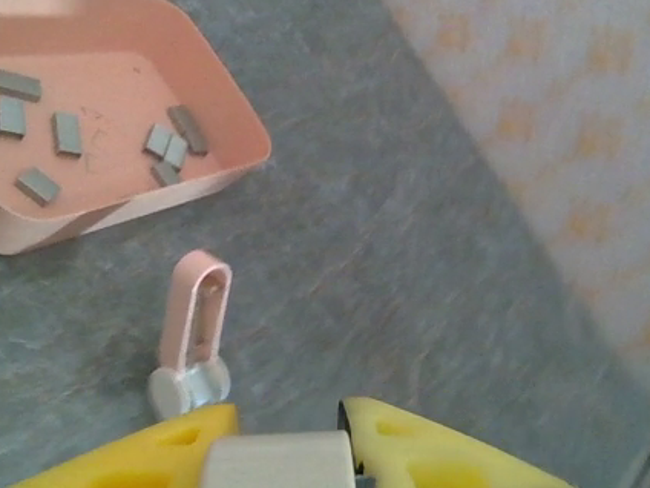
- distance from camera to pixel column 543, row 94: 70 cm.
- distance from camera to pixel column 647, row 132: 64 cm.
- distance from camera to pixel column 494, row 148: 75 cm.
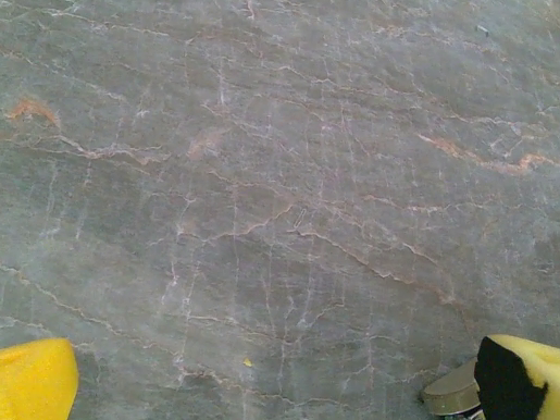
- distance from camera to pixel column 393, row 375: 21 cm.
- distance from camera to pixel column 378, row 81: 28 cm.
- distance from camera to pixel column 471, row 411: 19 cm.
